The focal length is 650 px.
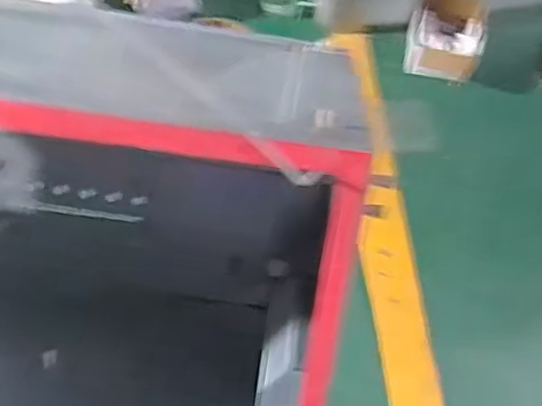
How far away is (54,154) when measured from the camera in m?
0.70

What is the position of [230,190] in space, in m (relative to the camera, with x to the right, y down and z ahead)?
(-0.043, -0.013, 0.707)

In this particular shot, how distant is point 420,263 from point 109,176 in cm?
82.7

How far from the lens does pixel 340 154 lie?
13.43 inches

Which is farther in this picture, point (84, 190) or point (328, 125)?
point (84, 190)

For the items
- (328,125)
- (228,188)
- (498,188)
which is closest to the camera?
(328,125)

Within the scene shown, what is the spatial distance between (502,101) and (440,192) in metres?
0.23

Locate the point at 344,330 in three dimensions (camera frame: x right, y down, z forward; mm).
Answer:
(149, 259, 1307)

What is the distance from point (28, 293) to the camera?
74.5cm

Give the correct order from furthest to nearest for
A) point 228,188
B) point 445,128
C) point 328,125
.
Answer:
point 445,128 > point 228,188 > point 328,125

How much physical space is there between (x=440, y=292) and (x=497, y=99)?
42.6 centimetres

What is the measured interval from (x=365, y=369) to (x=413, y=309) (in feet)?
0.51

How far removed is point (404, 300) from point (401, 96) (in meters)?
0.48

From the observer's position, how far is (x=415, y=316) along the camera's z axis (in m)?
1.28

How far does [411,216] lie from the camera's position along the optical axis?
138.4cm

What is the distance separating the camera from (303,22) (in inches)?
59.65

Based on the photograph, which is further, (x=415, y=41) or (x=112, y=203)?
(x=415, y=41)

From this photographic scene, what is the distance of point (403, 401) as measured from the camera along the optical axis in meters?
1.25

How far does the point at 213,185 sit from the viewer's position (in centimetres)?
70.7

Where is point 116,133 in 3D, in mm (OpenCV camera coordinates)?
(-83, -37, 358)

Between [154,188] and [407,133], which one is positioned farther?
[407,133]

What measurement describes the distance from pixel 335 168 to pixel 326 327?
0.327 ft

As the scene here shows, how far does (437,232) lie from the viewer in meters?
1.33
